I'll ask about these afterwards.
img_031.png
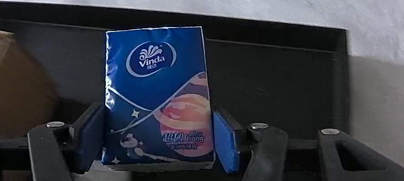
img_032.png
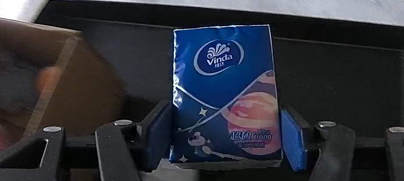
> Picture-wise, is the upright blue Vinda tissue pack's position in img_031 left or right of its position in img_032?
left
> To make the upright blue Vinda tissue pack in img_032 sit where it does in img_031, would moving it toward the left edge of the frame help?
yes
